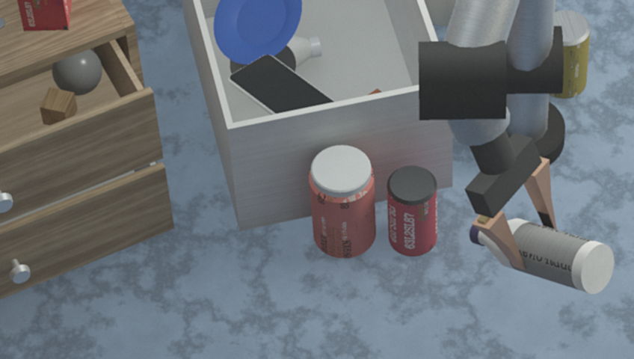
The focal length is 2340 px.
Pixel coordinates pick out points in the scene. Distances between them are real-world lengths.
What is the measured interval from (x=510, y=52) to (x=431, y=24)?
0.120 m

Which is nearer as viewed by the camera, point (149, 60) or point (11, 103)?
point (11, 103)

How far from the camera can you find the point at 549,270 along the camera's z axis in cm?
279.6

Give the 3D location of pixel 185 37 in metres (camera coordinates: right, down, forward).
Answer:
(-0.192, -0.208, 3.413)

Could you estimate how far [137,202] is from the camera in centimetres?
310.0

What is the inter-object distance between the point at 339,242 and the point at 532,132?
1.031 feet

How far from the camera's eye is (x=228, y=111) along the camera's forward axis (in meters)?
3.036

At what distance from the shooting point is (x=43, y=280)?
10.268 ft

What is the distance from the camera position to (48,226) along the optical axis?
3.051 meters

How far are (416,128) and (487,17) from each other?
0.463 metres

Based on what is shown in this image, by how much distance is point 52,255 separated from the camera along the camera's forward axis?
310.0cm

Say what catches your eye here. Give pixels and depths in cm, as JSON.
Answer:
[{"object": "ball", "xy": [78, 72], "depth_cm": 308.2}, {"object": "phone", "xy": [276, 87], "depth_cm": 320.4}]

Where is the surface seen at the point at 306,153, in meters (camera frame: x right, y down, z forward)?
(-0.013, -0.034, 3.093)

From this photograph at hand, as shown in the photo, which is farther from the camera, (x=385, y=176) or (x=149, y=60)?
(x=149, y=60)

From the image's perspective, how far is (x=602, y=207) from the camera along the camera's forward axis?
3188 mm

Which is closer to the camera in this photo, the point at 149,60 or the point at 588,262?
the point at 588,262

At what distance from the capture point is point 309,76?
10.995 feet

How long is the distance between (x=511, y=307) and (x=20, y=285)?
2.142 feet
